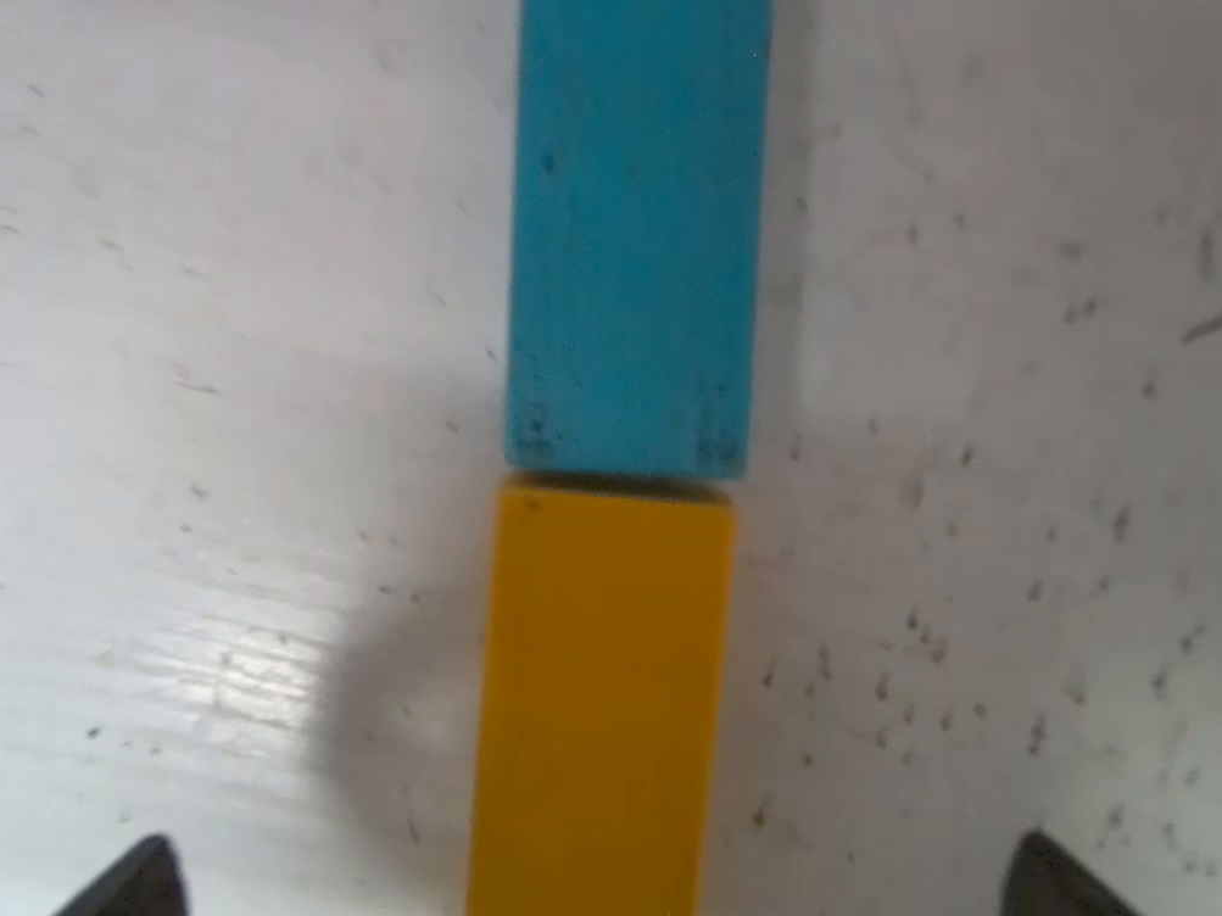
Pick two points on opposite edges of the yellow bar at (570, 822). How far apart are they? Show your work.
True size ≈ 2.8 cm
Edge pixels: (473, 814), (702, 834)
Size in pixels = sqrt((702 - 473)^2 + (834 - 814)^2) = 230 px
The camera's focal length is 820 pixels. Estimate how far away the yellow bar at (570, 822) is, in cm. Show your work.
Depth = focal length * true size / size in pixels = 820 * 2.8 / 230 = 10.0 cm
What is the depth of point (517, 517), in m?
0.099
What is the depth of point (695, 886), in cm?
10.0
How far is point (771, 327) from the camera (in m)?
0.111
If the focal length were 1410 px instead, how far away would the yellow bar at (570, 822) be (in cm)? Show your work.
Depth = focal length * true size / size in pixels = 1410 * 2.8 / 230 = 17.2 cm
